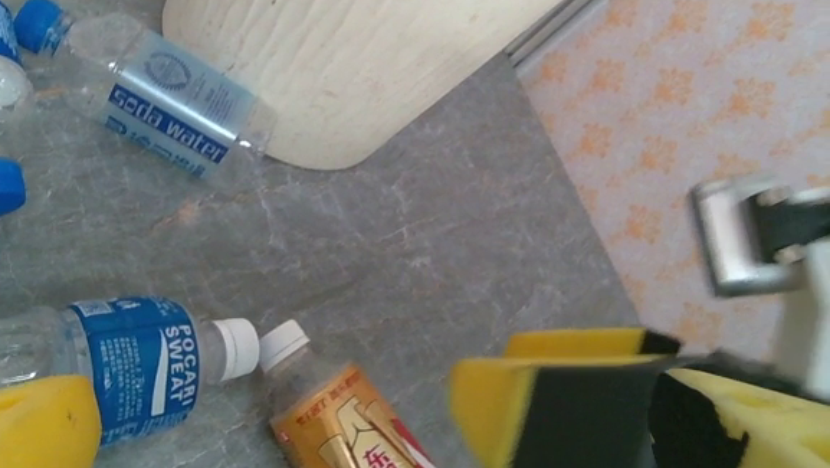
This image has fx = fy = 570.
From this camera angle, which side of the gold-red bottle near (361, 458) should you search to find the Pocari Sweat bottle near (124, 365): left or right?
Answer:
Left.
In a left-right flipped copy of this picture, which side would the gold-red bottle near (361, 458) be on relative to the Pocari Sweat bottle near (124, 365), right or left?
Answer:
Left.
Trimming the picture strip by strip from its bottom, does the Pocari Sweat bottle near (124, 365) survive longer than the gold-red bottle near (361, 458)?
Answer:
Yes.
